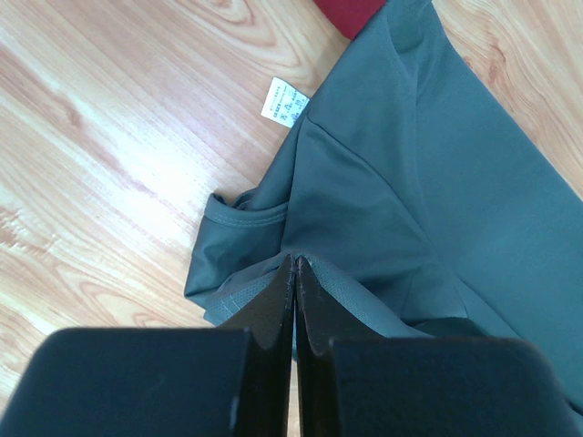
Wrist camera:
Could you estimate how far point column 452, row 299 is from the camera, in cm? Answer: 26.4
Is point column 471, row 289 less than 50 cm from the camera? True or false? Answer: true
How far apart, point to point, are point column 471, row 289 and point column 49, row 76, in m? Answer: 0.320
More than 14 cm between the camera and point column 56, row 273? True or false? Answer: true
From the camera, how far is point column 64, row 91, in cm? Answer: 21.2
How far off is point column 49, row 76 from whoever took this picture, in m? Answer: 0.209
